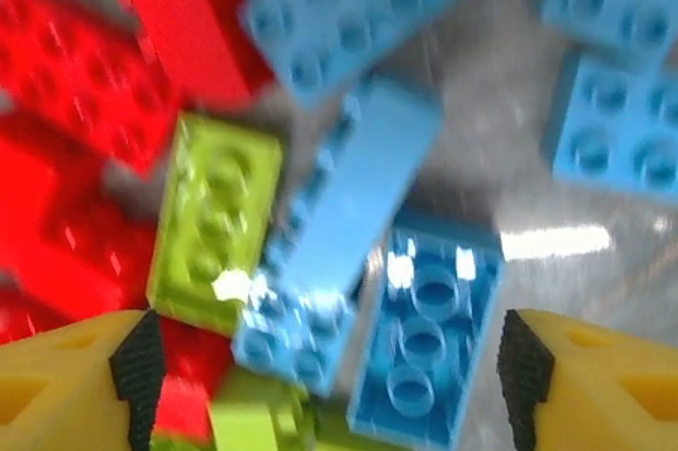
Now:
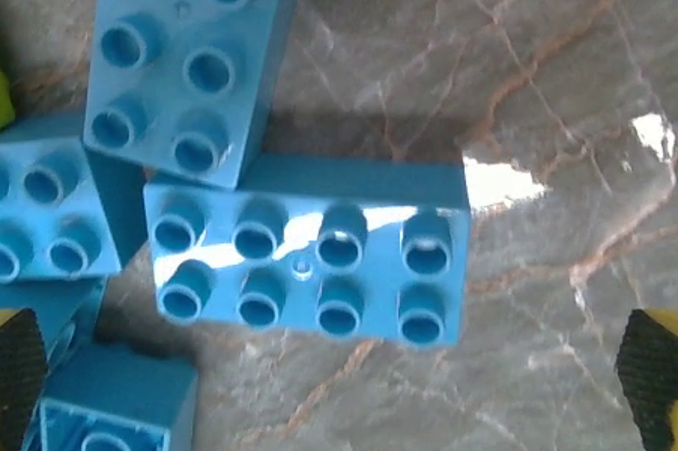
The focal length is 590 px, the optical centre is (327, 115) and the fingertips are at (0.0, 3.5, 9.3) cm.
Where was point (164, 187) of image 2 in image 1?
[593, 68]
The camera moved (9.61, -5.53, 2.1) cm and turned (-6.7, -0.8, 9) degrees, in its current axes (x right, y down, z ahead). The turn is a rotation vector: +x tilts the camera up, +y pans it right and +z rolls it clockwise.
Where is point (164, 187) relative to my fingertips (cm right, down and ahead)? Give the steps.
Match in image 1: (593, 68)
Lens distortion: small
Corrected for the turn = (593, 68) rotated by (6.7, 0.8, -9) degrees = (592, -46)
Parallax in x = 592 - 164 = 428 px
Pixels from centre = 592 - 327 = 265 px
Depth = (focal length · move right - pixels from centre · move ahead) / parallax = (590 · 9.61 - 265 · 2.1) / 428 = (5669.9 - 556.5) / 428 = 5113.4 / 428 = 11.9 cm
Right of the camera = (x - centre x) · depth / focal length = (164 - 327) · 11.9 / 590 = -3.3 cm
Down from the camera = (y - centre y) · depth / focal length = (187 - 115) · 11.9 / 590 = 1.5 cm
Offset = (right, down, depth) - fingertips = (-3.3, 1.5, 11.9) - (0.0, 3.5, 9.3) = (-3.3, -2.0, 2.6) cm
Is that point where the fingertips would close? no
